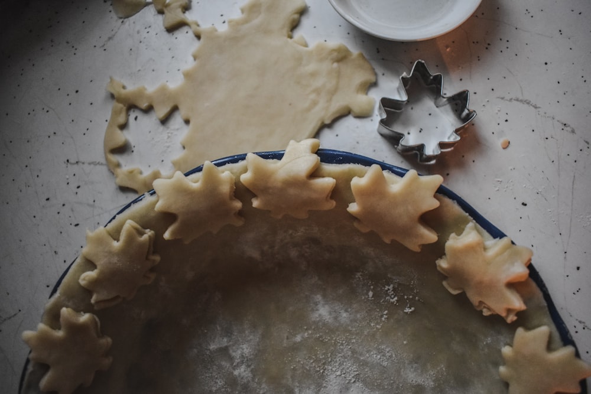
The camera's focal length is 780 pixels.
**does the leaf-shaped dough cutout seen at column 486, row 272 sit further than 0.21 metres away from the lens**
yep

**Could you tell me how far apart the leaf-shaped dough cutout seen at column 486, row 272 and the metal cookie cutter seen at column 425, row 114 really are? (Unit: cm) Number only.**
10.2

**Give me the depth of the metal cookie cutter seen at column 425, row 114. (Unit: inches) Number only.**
15.4

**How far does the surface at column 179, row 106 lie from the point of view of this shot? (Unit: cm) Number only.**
39.7

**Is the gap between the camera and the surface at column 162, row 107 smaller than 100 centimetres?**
yep

